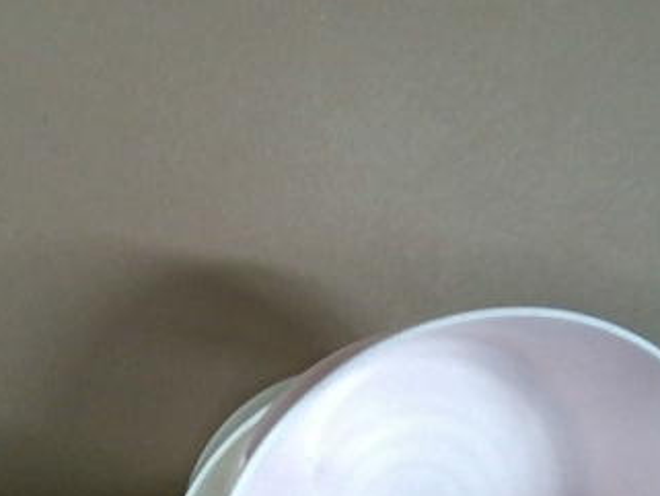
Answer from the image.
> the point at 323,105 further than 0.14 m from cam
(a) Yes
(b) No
(a)
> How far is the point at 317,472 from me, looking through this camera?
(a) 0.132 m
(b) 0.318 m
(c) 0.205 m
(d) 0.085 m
(c)
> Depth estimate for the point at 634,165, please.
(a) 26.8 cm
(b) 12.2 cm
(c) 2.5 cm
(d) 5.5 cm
(a)
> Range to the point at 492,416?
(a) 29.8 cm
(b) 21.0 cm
(b)
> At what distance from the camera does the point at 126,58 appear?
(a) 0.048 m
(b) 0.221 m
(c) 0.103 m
(b)
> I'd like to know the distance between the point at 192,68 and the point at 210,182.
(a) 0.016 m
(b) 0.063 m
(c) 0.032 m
(c)
